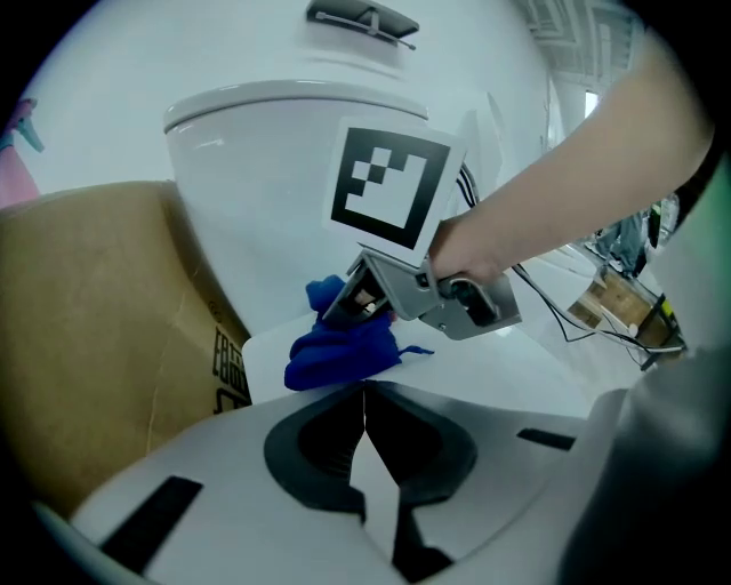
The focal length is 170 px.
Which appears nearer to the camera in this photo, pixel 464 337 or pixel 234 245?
pixel 464 337

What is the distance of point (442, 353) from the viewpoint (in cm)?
19.9

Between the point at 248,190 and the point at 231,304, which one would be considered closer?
the point at 248,190

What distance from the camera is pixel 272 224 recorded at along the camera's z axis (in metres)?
0.183

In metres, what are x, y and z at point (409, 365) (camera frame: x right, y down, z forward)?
(0.053, 0.082, 0.189)

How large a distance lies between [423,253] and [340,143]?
88 millimetres

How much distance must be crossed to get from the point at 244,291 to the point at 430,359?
0.833ft

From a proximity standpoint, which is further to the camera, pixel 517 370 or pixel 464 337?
pixel 517 370

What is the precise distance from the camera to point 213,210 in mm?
140

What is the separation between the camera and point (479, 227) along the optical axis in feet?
0.361

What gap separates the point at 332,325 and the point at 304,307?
11.3cm

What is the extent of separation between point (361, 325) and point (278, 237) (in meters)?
0.146

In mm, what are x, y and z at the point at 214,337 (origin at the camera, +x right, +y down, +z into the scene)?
(-192, 56, 179)

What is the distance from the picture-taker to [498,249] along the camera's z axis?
113 mm

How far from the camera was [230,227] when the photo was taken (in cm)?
15.9

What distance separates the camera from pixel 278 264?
0.212 metres

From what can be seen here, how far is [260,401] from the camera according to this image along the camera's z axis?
0.500ft
